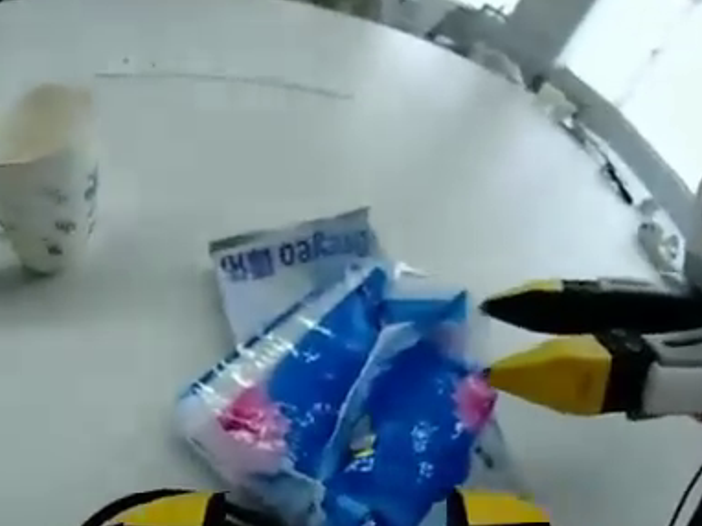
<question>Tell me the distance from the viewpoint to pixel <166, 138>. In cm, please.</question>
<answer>26.8 centimetres.</answer>
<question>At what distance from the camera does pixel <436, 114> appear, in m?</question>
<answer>0.520 metres.</answer>
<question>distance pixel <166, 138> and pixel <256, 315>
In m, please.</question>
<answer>0.178 metres.</answer>
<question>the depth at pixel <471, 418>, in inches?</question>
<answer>7.1 inches.</answer>
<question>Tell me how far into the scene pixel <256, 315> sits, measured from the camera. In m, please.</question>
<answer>0.184 metres.</answer>
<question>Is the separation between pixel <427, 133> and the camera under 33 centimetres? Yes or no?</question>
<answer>No.</answer>
